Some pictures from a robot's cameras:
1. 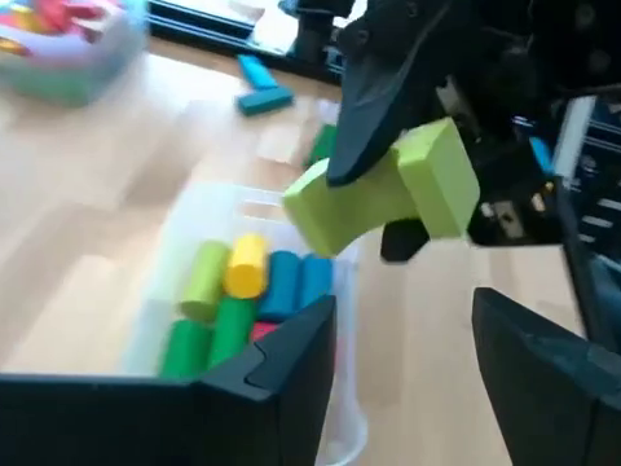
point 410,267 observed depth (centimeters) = 41.1
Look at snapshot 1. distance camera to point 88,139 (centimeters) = 45.7
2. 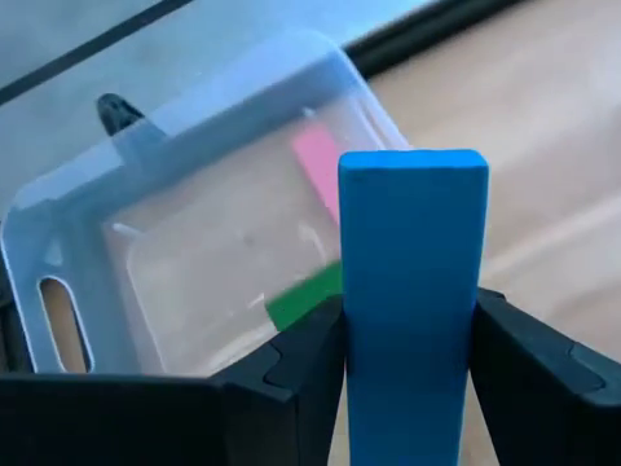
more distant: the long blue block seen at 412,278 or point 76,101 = point 76,101
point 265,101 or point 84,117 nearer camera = point 265,101
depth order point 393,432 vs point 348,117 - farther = point 348,117
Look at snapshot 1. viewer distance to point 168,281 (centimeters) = 36.4
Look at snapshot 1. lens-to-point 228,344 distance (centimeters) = 30.2
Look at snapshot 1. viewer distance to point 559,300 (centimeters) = 41.3
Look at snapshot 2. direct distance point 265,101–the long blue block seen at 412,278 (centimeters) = 23.0
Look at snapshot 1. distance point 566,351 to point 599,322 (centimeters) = 42.0
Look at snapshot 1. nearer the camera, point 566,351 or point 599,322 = point 566,351
